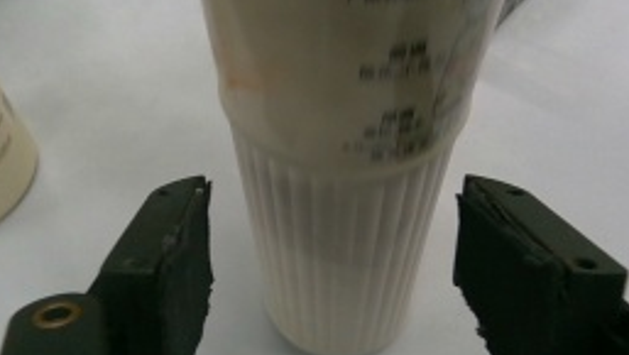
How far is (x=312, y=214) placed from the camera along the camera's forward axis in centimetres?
12.3

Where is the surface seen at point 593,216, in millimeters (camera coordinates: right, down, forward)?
(114, 16, 224)

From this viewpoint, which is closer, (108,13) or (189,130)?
(189,130)

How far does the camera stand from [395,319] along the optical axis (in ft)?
0.578

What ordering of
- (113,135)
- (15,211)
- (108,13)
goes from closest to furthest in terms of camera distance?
1. (15,211)
2. (113,135)
3. (108,13)

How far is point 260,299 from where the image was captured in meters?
0.204

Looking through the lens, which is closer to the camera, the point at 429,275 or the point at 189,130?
the point at 429,275

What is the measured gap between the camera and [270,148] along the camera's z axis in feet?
0.368

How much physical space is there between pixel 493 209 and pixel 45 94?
0.840 feet

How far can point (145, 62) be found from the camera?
28.6 cm

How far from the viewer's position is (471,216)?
0.095 m

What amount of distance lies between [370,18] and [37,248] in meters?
0.192

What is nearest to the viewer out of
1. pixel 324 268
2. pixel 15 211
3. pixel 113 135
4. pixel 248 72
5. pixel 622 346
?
pixel 622 346

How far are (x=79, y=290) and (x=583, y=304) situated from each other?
0.621ft

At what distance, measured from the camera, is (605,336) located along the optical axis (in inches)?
2.83

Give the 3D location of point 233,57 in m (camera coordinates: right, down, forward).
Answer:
(-0.015, -0.023, 0.100)

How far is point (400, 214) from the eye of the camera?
12.3 centimetres

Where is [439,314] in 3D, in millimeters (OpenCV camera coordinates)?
(46, 51, 199)

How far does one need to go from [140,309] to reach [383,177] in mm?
60

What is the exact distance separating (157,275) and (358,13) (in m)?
0.049

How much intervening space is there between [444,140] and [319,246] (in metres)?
0.048

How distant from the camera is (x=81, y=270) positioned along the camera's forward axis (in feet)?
0.696

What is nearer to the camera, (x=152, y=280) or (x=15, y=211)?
(x=152, y=280)
